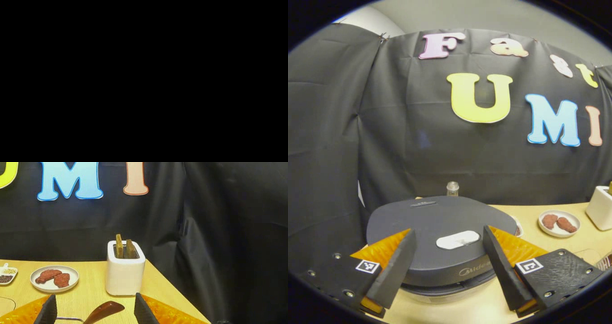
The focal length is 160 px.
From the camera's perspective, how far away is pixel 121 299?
1.680 feet

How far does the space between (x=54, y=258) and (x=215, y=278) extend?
0.930 meters

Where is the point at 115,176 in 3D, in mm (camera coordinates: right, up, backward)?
(-146, 435, -848)

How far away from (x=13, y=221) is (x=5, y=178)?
0.286 metres

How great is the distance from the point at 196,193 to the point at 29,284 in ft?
3.337

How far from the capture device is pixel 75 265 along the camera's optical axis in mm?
721

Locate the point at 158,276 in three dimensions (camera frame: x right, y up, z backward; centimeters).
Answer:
(6.9, -16.1, -68.2)

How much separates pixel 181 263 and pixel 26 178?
1.086m

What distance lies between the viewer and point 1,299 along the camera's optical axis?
35.3 cm

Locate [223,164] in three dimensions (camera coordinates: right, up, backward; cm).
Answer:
(46.9, 44.0, -69.1)

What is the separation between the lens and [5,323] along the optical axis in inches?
2.49

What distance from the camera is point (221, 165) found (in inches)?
27.73

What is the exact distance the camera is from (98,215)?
33.97 inches

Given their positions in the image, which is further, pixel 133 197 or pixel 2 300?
pixel 133 197

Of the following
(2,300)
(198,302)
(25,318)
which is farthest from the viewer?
(198,302)

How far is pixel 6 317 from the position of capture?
7.0cm

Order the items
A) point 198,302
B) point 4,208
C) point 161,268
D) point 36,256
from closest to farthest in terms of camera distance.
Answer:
1. point 4,208
2. point 36,256
3. point 198,302
4. point 161,268

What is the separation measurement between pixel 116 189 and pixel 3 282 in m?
0.800

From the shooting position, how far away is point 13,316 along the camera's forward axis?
75 millimetres

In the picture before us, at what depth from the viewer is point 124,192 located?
0.898m

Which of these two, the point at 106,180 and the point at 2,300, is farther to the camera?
the point at 106,180

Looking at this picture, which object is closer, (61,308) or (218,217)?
(61,308)

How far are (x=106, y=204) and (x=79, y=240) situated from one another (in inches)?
11.09
